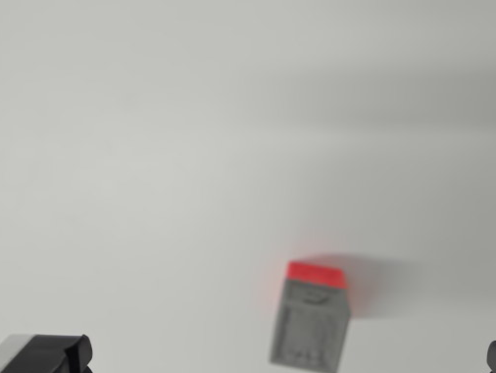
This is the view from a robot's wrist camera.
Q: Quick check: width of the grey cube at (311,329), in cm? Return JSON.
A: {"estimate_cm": 5}
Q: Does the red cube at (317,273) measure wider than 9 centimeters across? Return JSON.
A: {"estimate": false}
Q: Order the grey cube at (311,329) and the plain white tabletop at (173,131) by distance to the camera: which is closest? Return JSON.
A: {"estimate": "grey cube"}
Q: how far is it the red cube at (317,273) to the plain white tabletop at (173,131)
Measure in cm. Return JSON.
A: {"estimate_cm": 19}
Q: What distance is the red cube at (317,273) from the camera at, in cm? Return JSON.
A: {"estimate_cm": 46}
